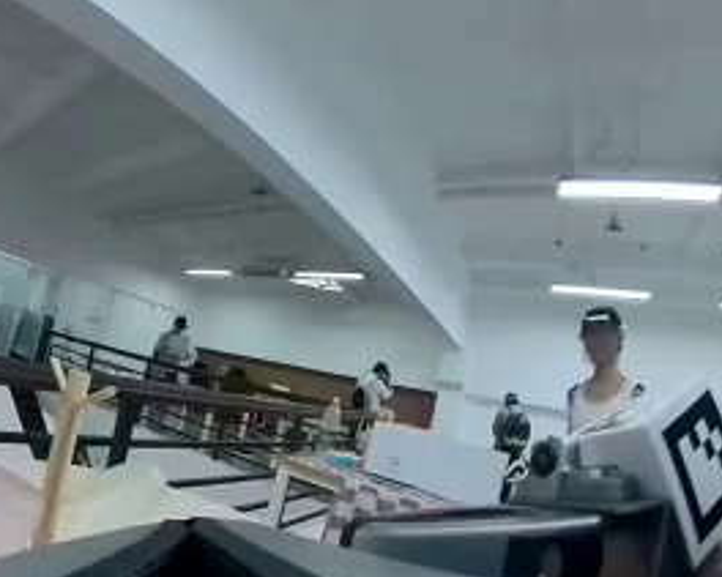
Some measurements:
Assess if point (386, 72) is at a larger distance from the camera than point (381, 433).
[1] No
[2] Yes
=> 2
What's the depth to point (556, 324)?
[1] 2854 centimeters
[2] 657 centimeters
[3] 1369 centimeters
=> 2
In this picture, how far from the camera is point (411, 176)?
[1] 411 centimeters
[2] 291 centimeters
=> 1
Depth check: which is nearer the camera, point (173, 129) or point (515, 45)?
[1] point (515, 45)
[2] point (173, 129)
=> 1
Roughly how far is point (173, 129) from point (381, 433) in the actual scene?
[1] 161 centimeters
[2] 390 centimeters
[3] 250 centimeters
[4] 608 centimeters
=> 2
